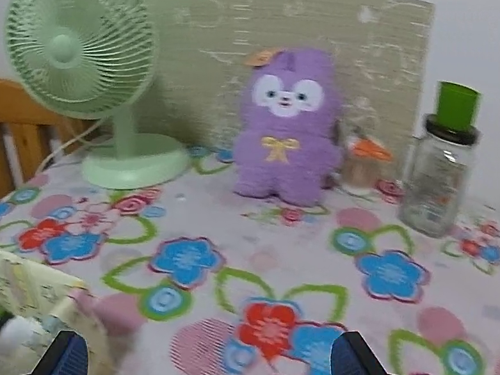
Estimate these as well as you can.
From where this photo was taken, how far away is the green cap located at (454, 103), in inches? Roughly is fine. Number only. 14
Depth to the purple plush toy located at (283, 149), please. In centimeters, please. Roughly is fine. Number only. 48
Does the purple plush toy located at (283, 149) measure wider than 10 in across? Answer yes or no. No.
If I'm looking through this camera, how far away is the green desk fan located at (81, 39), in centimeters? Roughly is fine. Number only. 39
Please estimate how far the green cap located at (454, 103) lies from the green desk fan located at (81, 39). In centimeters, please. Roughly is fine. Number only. 42
